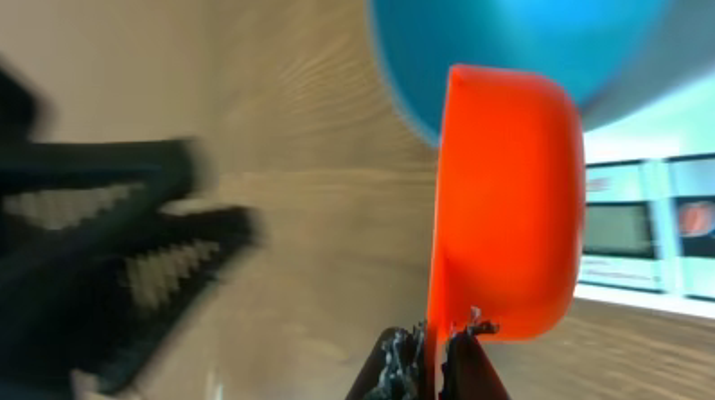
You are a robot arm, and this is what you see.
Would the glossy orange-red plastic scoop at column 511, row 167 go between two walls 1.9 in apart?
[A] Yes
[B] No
A
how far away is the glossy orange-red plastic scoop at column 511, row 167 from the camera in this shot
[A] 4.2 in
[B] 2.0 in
A
